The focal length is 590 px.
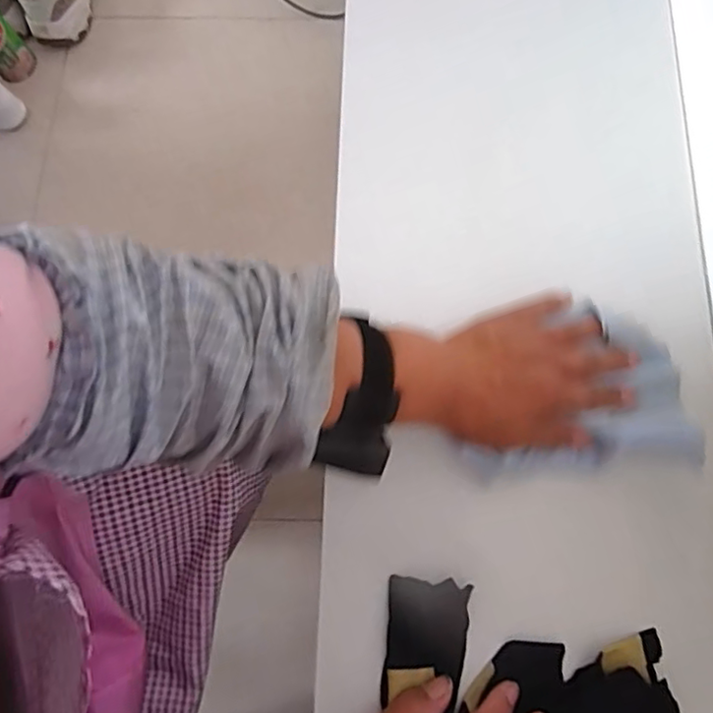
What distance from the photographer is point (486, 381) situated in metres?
0.39

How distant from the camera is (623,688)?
15.64 inches

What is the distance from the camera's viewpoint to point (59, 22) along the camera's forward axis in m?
0.92

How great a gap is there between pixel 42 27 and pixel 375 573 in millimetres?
961

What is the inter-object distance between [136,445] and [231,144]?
75.3cm

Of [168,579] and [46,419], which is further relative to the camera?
[168,579]

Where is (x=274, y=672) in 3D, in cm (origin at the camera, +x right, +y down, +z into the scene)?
(-9.7, 38.2, 76.9)

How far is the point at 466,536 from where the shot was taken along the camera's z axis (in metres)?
0.43

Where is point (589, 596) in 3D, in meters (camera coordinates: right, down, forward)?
(0.165, 0.168, 0.423)

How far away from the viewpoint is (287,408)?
30.2 cm

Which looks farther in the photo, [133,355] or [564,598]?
[564,598]

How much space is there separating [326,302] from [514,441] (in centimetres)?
18.0

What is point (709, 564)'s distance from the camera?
427mm

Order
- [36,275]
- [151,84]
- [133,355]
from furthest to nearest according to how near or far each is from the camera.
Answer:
1. [151,84]
2. [133,355]
3. [36,275]

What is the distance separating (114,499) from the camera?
41.2cm

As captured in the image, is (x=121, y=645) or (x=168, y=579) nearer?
(x=121, y=645)

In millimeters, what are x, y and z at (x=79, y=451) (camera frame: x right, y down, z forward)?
(-115, 39, 258)

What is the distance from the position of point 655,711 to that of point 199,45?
1039mm

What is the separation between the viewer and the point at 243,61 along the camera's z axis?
94.8 centimetres

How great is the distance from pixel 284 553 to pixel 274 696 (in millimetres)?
159

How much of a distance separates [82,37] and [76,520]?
2.924 ft

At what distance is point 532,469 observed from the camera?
0.43 m

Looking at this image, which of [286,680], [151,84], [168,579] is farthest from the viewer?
[151,84]
